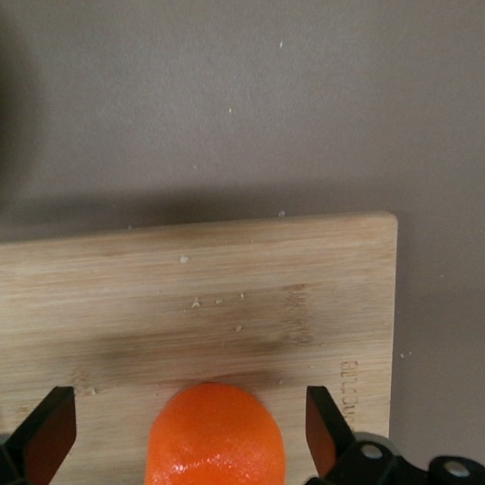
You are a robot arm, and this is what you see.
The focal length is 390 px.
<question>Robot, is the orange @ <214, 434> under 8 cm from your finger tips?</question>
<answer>yes</answer>
